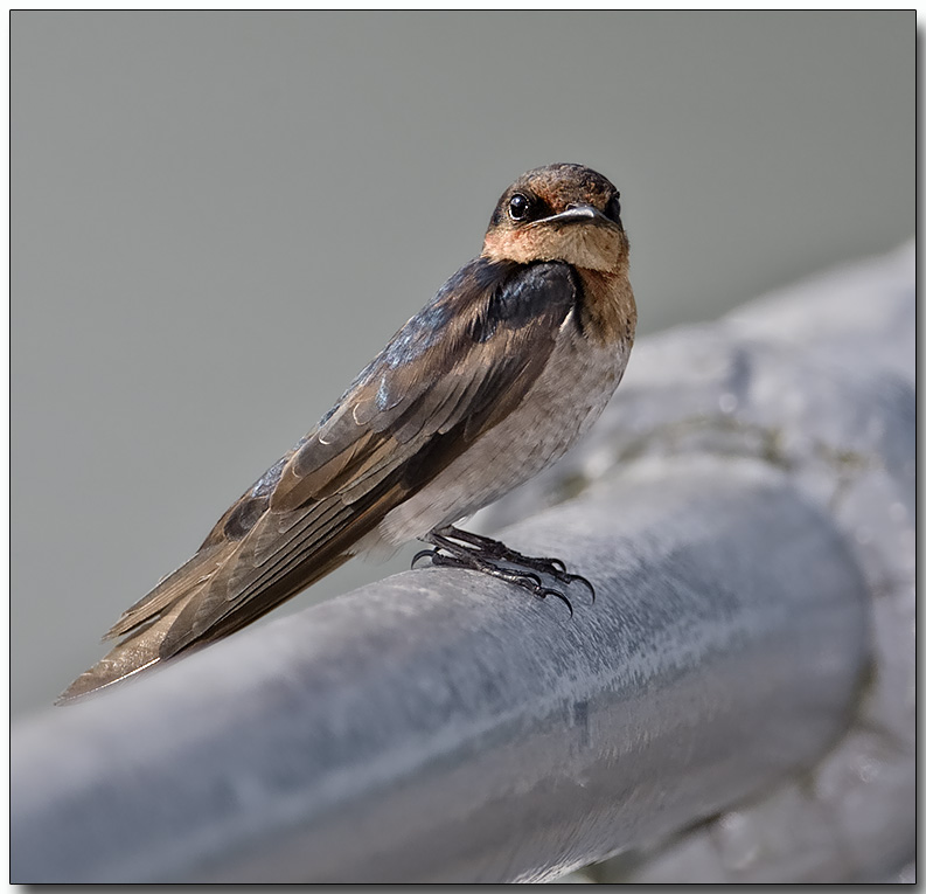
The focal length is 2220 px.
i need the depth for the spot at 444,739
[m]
It's about 0.247 m away.
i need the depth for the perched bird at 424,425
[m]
It's about 0.352 m away.
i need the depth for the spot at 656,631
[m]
It's about 0.279 m away.
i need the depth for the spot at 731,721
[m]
It's about 0.286 m away.
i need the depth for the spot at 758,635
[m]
It's about 0.290 m away.
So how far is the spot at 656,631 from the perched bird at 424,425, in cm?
Looks like 8.4 cm.
